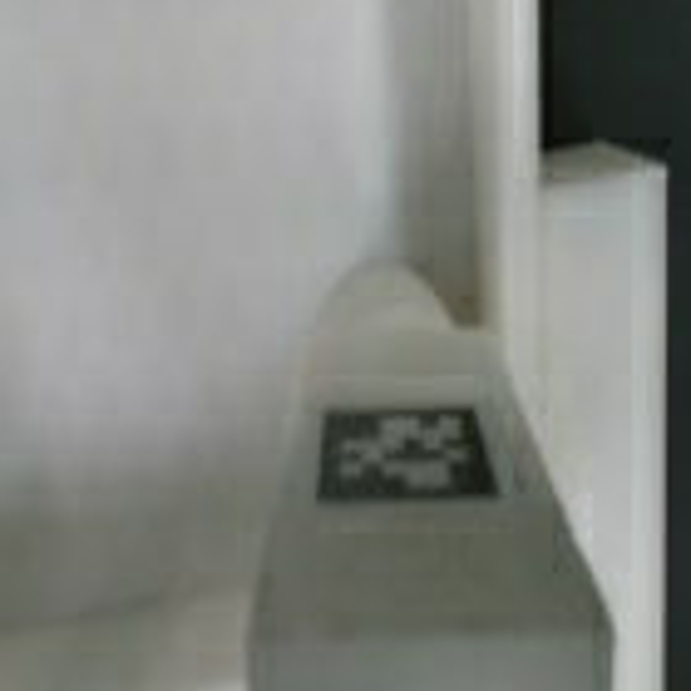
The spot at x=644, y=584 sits 13.8 cm from the camera.
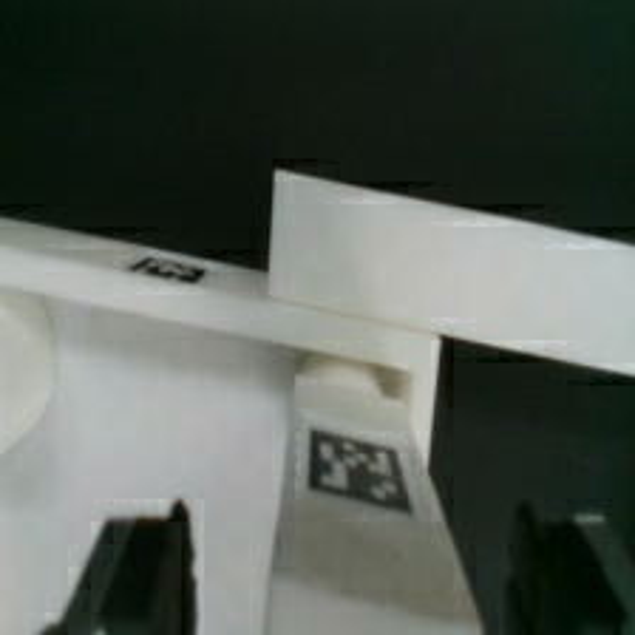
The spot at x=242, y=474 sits 15.9 cm from the camera.
